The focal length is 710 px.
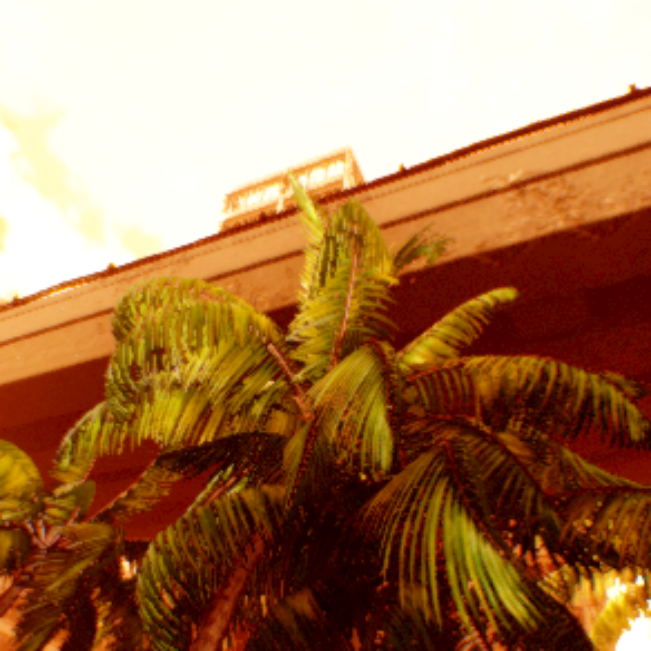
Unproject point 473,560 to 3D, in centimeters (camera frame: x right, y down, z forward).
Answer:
(91, 149, 439)

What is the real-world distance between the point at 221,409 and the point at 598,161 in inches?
417

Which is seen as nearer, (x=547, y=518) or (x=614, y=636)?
(x=547, y=518)

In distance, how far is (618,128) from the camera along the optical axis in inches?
651

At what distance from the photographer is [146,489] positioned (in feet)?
39.3

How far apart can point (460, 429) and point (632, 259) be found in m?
9.75

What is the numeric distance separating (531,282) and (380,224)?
3745mm

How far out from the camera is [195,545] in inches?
266

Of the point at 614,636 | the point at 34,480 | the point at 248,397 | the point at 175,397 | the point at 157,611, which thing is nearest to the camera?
the point at 157,611

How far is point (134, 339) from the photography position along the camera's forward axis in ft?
23.7

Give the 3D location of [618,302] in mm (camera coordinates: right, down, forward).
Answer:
(6993, -396, 18297)

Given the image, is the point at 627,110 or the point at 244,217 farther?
the point at 244,217

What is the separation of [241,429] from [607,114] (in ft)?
38.7

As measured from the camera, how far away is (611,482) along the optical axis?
8737 millimetres

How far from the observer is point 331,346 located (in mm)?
8965

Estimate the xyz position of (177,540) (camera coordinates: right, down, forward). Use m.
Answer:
(-1.57, 2.27, 7.11)

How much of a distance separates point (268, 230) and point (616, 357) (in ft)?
31.0

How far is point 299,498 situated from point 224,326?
6.64 ft

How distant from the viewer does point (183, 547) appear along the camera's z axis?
6721mm

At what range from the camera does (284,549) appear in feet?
26.6

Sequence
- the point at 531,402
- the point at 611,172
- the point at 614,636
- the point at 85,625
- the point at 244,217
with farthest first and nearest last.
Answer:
the point at 244,217 > the point at 614,636 > the point at 611,172 > the point at 85,625 > the point at 531,402

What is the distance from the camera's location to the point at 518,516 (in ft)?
23.1

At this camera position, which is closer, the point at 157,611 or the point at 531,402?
the point at 157,611
